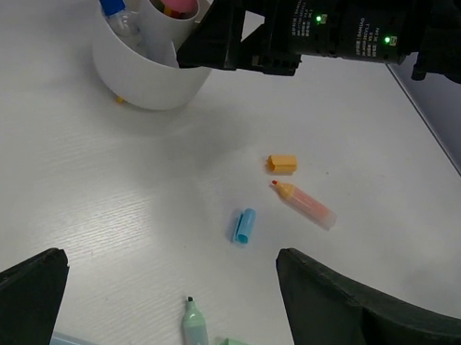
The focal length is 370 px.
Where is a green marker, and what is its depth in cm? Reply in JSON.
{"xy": [194, 322], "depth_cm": 37.2}
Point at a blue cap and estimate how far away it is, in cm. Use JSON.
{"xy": [241, 237], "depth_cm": 43.0}
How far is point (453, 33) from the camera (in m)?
0.250
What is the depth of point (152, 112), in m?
0.465
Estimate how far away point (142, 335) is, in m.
0.359
